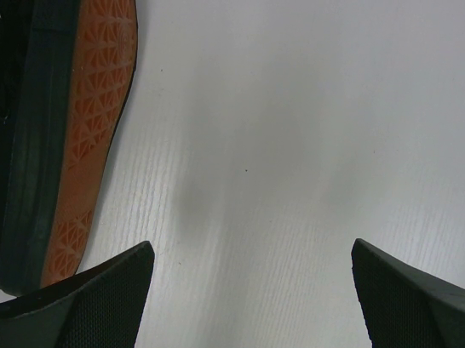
[request] Swiping the black shoe at (56, 59) away from the gripper: right or left, from the camera's view?
A. right B. left
[reply] B.
[request] Suppose I mirror this picture across its vertical axis. Would the orange patterned sole at (106, 42) then appear on the left or right?
A. right B. left
[reply] A.
[request] In a sideways sweep starting at the far left edge of the camera view, does the gripper line up with the orange patterned sole at (106, 42) after or before its current spot?
A. before B. after
[reply] A.
